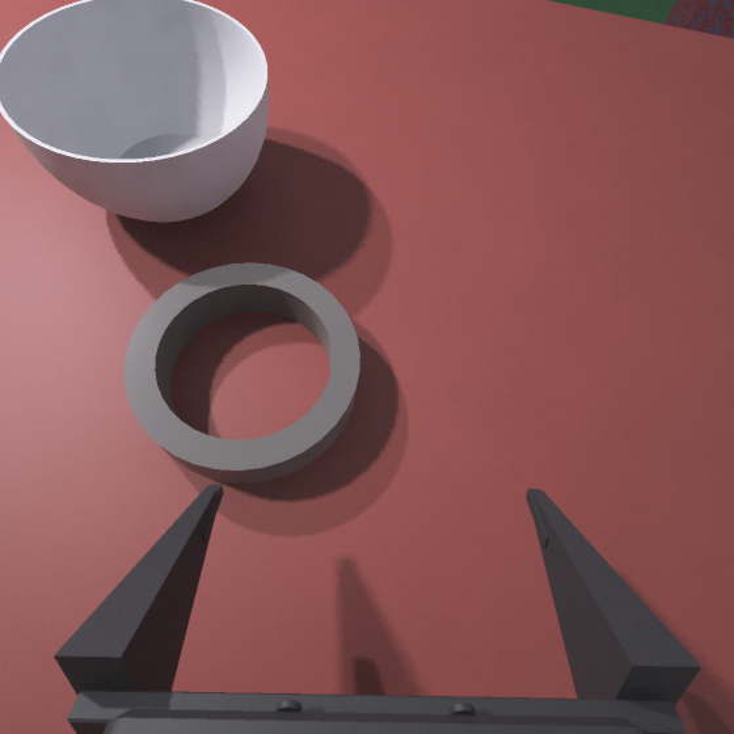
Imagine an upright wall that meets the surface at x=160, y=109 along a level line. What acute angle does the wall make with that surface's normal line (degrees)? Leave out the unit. 53
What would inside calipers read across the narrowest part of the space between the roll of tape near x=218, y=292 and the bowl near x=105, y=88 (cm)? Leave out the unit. 3.4
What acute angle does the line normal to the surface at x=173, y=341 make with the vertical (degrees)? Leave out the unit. 90
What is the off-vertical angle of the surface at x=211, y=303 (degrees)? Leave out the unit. 0
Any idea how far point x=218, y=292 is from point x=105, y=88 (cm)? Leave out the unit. 14.9
